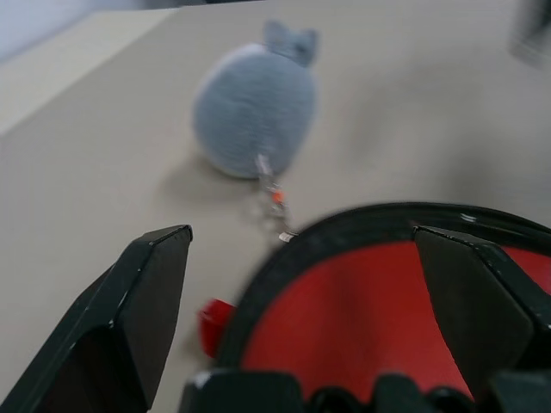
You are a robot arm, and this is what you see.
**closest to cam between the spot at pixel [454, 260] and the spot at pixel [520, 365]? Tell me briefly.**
The spot at pixel [520, 365] is closest.

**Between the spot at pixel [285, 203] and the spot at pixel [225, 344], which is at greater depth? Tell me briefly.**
The spot at pixel [285, 203], it's more distant.

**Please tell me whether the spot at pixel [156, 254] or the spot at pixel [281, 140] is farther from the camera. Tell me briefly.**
The spot at pixel [281, 140], by depth.

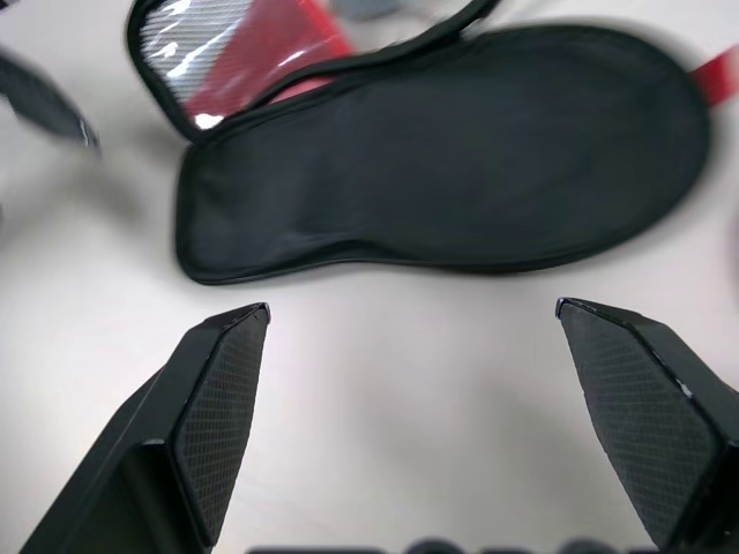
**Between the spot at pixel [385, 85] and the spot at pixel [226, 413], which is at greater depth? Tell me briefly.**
The spot at pixel [385, 85], it's more distant.

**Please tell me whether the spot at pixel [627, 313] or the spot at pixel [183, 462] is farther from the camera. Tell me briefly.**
The spot at pixel [627, 313], by depth.

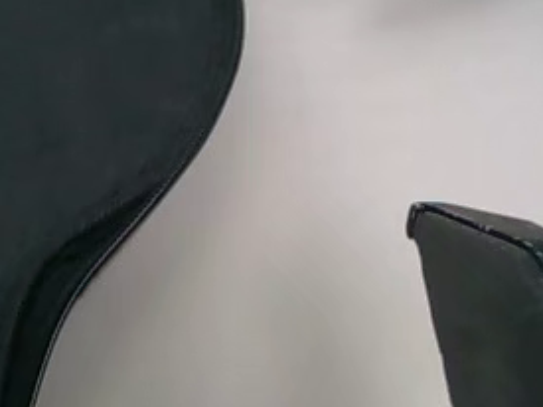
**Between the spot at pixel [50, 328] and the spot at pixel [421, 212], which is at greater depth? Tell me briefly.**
The spot at pixel [50, 328], it's more distant.

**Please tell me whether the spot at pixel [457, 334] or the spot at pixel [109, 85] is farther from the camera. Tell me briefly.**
The spot at pixel [109, 85], by depth.

